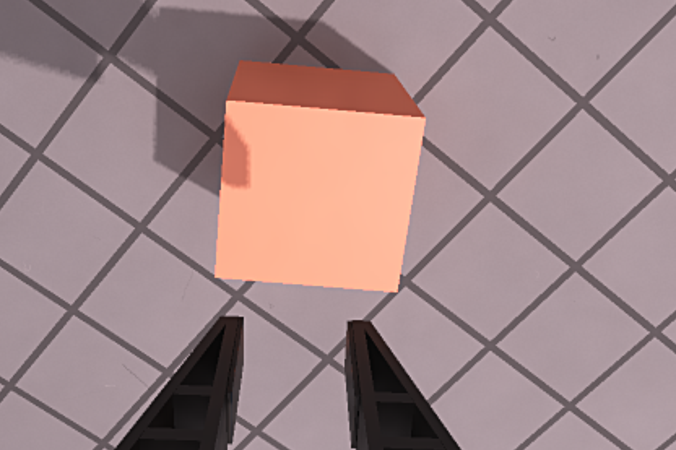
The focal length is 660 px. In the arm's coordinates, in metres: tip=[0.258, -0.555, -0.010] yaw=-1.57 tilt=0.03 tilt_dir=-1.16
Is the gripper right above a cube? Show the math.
Cube: at (317, 176)
Where the gripper would land: (292, 226)
Error right in the image ≈ 0.007 m
Error up in the image ≈ 0.016 m
Image right, in the arm's axes = (cos(yaw), sin(yaw)) = (cos(-1.57), sin(-1.57)) = (0.001, -1.000)
Image up, in the arm's axes = (-sin(yaw), cos(yaw)) = (1.000, 0.001)
Move = error right × image right + error up × image up = 0.007 × (0.001, -1.000) + 0.016 × (1.000, 0.001) = (0.016, -0.007) m
Goal = tip + move = (0.258, -0.555) + (0.016, -0.007) = (0.274, -0.562) m
Distance to move = √(0.016² + (-0.007)²) = 0.017 m
Lined up (within 0.02 m)? 0.017 < 0.02, so yes
